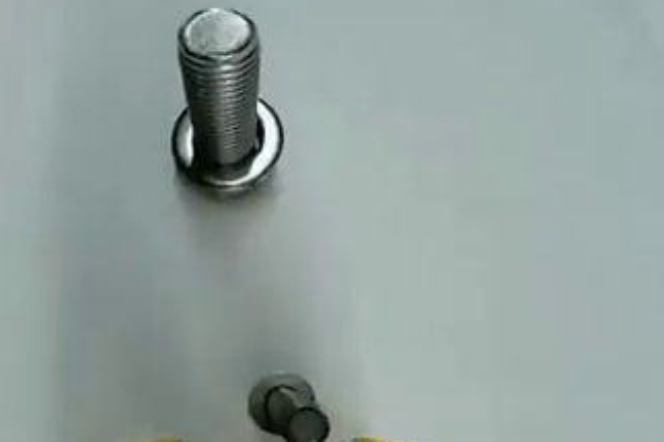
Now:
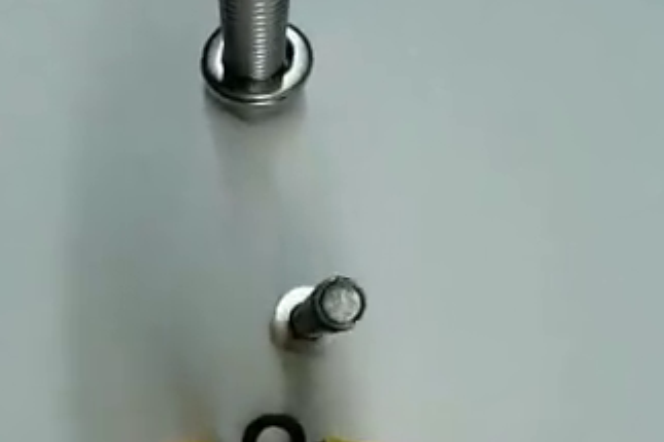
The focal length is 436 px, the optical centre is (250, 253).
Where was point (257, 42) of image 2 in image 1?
[226, 133]
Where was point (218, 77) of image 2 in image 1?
[188, 160]
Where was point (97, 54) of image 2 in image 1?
[70, 124]
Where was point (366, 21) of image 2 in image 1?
[340, 83]
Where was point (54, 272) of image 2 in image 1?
[39, 351]
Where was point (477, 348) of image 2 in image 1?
[446, 414]
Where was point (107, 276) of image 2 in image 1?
[90, 357]
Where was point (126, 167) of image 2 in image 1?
[103, 248]
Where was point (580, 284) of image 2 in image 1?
[550, 343]
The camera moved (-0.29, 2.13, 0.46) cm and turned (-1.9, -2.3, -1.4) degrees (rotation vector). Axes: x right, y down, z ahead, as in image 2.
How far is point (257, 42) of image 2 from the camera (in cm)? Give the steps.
Match in image 1: (226, 133)
Lens distortion: too large to triangulate
Depth: about 11.3 cm
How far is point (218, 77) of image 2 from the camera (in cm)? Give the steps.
Match in image 1: (188, 160)
Lens distortion: too large to triangulate
Depth: about 13.2 cm
